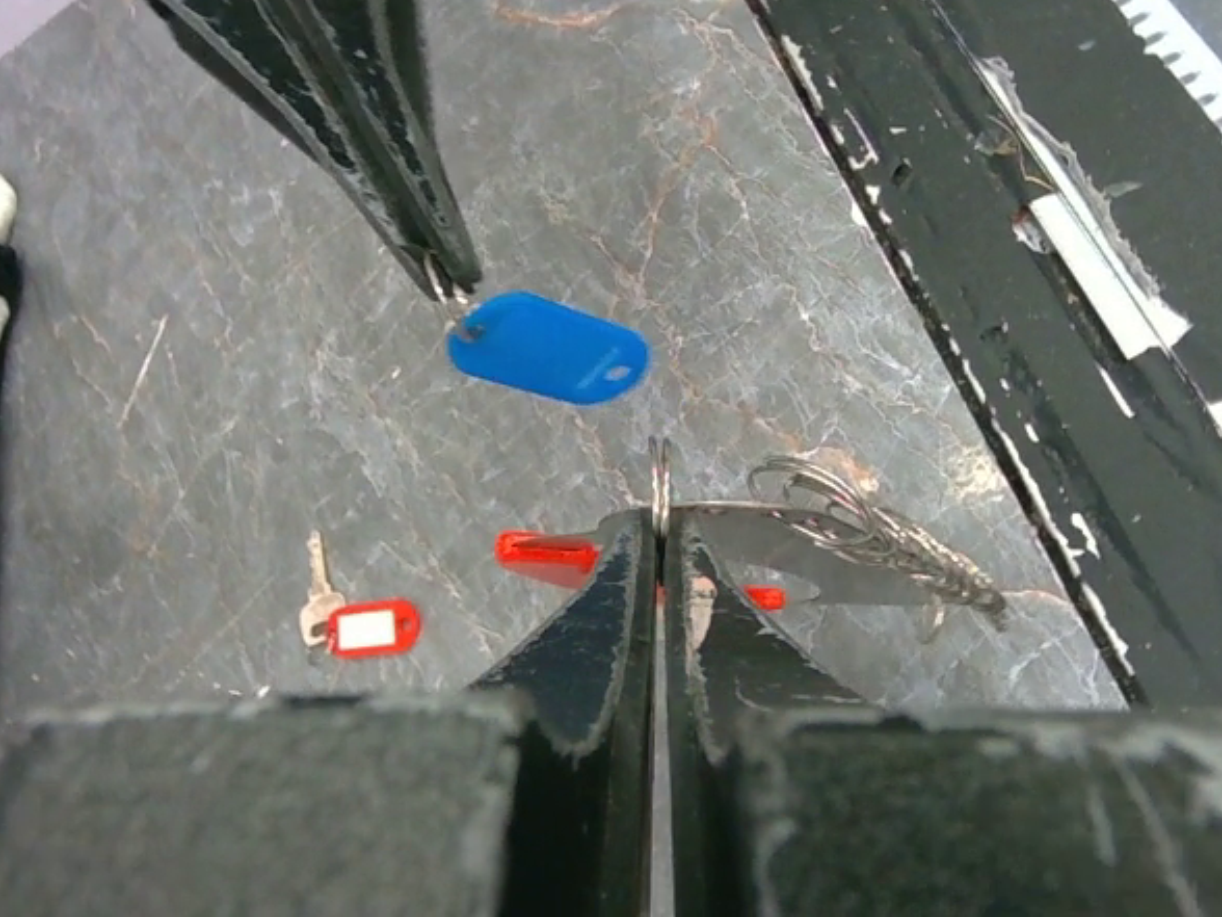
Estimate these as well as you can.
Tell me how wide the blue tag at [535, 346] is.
About 0.017 m across.
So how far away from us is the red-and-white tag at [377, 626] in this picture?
I'd say 0.385 m.
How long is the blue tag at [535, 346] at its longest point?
Looks like 0.035 m.
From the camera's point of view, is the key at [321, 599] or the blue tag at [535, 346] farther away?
My answer is the key.
